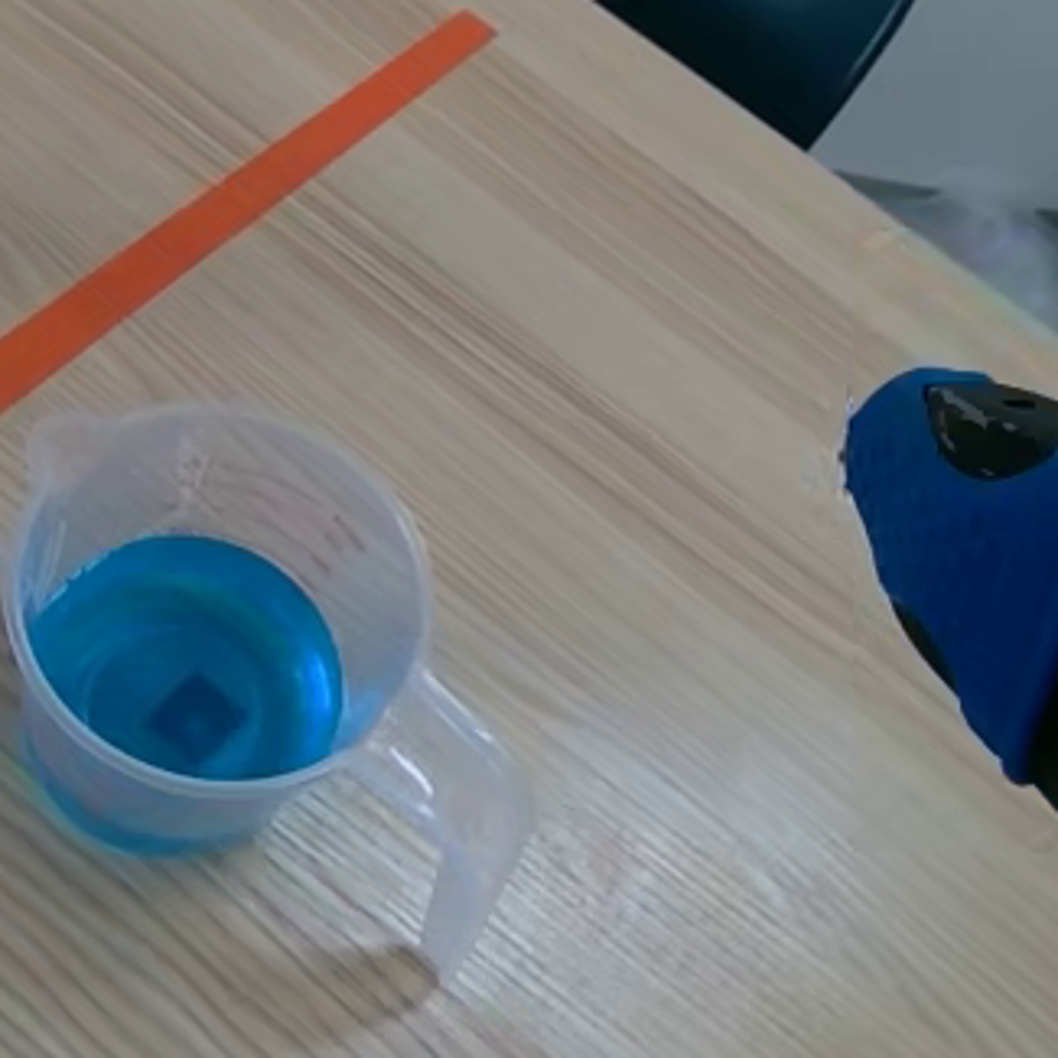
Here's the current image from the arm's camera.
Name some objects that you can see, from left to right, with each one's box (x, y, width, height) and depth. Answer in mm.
1. clear plastic measuring cup: [3, 404, 531, 573], 319 mm
2. blue liquid: [29, 534, 313, 247], 336 mm

